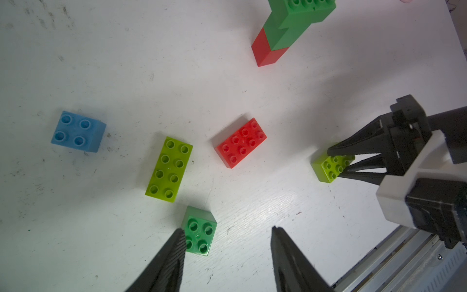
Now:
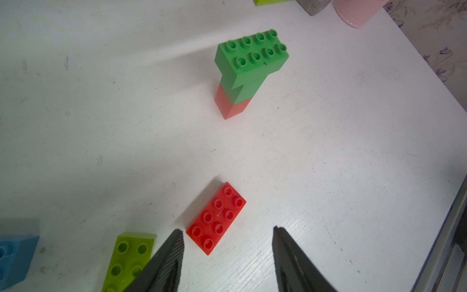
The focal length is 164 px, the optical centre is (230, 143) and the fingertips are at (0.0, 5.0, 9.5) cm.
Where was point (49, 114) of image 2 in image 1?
[112, 27]
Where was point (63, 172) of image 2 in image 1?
[123, 79]
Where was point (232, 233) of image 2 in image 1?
[250, 160]
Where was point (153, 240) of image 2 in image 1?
[192, 146]
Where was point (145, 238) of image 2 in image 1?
[186, 143]
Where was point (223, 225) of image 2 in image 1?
[246, 149]
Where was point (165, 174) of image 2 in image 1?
[202, 101]
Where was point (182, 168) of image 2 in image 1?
[217, 100]
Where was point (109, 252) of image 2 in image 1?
[158, 148]
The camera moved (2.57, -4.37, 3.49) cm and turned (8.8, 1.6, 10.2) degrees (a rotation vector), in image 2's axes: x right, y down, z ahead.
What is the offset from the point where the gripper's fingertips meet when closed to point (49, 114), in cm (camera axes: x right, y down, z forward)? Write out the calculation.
Match in image 1: (112, 27)
Lens distortion: small
With the camera's turn undone = (112, 27) rotated by (-8.8, -1.6, -10.2) degrees = (99, 80)
Shift in x = 99 - 49 = 50 px
Pixels from centre = 99 - 230 = -131 px
Depth = (focal length * move right - pixels from centre * move ahead) / shift = (164 * 2.57 - (-131) * 3.49) / 50 = (421.48 - (-457.19)) / 50 = 878.67 / 50 = 17.6 cm
Right of the camera: about -19.6 cm
Down from the camera: about -3.0 cm
Offset = (right, down, depth) - fingertips = (-19.6, -3.0, 17.6) - (0.0, 5.0, 9.5) = (-19.6, -8.0, 8.1) cm
Between the fingers? no
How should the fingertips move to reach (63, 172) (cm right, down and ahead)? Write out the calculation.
Match in image 1: (123, 79)
Lens distortion: small
With the camera's turn undone = (123, 79) rotated by (-8.8, -1.6, -10.2) degrees = (113, 125)
Shift in x = 113 - 63 = 50 px
Pixels from centre = 113 - 230 = -117 px
Depth = (focal length * move right - pixels from centre * move ahead) / shift = (164 * 2.57 - (-117) * 3.49) / 50 = (421.48 - (-408.33)) / 50 = 829.81 / 50 = 16.6 cm
Right of the camera: about -17.0 cm
Down from the camera: about 2.7 cm
Offset = (right, down, depth) - fingertips = (-17.0, 2.7, 16.6) - (0.0, 5.0, 9.5) = (-17.0, -2.3, 7.1) cm
Between the fingers? no
